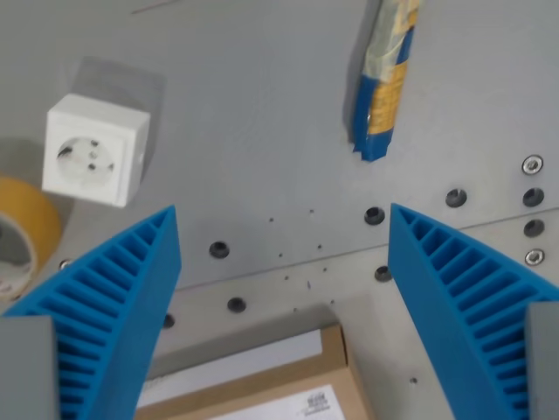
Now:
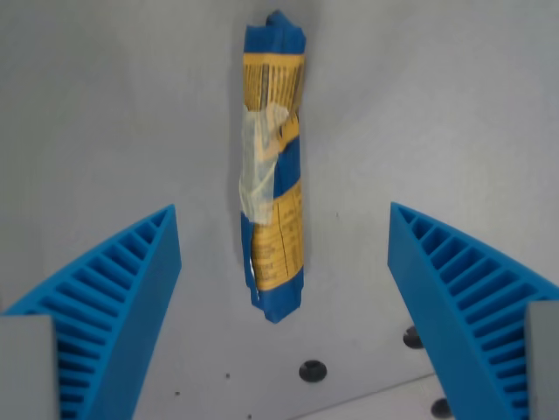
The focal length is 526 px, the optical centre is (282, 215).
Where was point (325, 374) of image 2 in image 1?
[383, 219]
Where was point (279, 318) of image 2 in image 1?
[373, 159]
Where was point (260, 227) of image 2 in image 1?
[382, 83]
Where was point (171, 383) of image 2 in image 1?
[269, 210]
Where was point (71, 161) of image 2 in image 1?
[243, 19]
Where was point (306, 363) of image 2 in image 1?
[368, 211]
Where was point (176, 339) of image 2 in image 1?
[282, 175]
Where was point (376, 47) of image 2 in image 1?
out of view
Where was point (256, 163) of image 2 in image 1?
[392, 34]
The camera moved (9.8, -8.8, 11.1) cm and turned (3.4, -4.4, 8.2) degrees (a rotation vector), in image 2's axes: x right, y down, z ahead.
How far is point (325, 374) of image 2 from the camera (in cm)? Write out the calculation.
Match in image 1: (383, 219)
Lens distortion: small
Without the rotation = (383, 219) rotated by (-3.4, 4.4, -8.2) degrees = (427, 233)
Shift in y = 233 - 374 = -141 px
Pixels from centre = 233 - 215 = 18 px
Depth = (focal length * move down - pixels from centre * move ahead) / shift = (526 * (-8.8) - 18 * 11.1) / (-141) = (-4628.8 - 199.8) / (-141) = -4828.6 / (-141) = 34.2 cm
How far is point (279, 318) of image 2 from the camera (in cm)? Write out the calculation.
Match in image 1: (373, 159)
Lens distortion: small
Without the rotation = (373, 159) rotated by (-3.4, 4.4, -8.2) degrees = (408, 174)
Shift in y = 174 - 318 = -144 px
Pixels from centre = 174 - 215 = -41 px
Depth = (focal length * move down - pixels from centre * move ahead) / shift = (526 * (-8.8) - (-41) * 11.1) / (-144) = (-4628.8 - (-455.1)) / (-144) = -4173.7 / (-144) = 29.0 cm
